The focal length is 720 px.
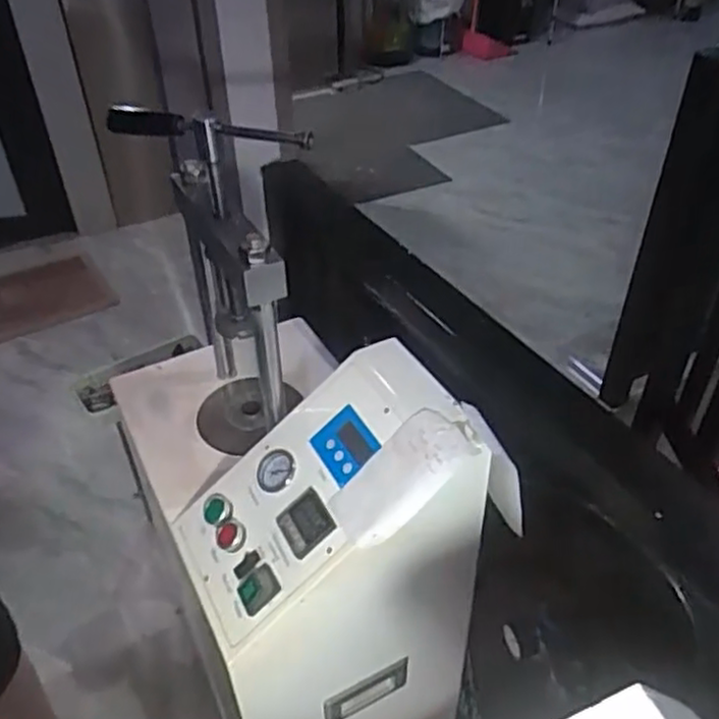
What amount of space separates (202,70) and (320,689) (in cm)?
82.9

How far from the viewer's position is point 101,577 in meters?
1.571

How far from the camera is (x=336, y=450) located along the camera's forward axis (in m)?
0.697

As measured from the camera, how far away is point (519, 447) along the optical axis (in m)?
0.740

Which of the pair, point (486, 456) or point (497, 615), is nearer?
point (486, 456)

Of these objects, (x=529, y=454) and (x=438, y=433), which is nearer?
(x=438, y=433)

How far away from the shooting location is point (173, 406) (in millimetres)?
881

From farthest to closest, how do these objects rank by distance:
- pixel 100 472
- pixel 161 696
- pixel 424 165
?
1. pixel 424 165
2. pixel 100 472
3. pixel 161 696

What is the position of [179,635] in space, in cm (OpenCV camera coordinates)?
(-36.9, 56.7, 147.0)

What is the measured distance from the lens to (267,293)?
661 mm

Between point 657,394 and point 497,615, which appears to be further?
point 657,394

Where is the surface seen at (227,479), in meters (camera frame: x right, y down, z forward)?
(-0.138, 0.126, 0.752)

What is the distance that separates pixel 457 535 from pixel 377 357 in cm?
19.5

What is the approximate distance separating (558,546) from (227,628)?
1.099 feet

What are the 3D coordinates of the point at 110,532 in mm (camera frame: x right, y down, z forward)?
(-582, 404, 1675)

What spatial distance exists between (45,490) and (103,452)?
15.9 cm

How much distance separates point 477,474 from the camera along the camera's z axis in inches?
25.29

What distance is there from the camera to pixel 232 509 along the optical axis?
0.728m

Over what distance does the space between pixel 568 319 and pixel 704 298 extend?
514 mm

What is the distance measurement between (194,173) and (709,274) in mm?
1399

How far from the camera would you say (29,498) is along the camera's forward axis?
5.711 ft

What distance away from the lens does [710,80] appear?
140.7cm

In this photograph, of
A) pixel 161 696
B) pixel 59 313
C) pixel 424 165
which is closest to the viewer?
pixel 161 696
